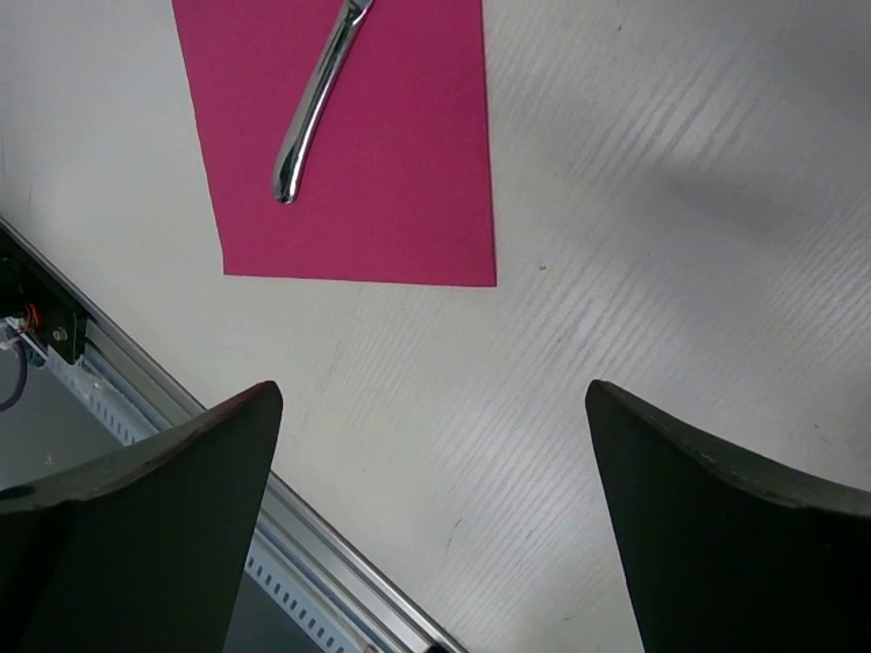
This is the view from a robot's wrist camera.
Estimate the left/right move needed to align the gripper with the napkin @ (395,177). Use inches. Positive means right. -0.8
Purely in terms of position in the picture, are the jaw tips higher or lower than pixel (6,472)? higher
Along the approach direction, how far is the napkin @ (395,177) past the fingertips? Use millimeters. 154
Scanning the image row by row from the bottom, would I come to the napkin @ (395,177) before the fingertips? no
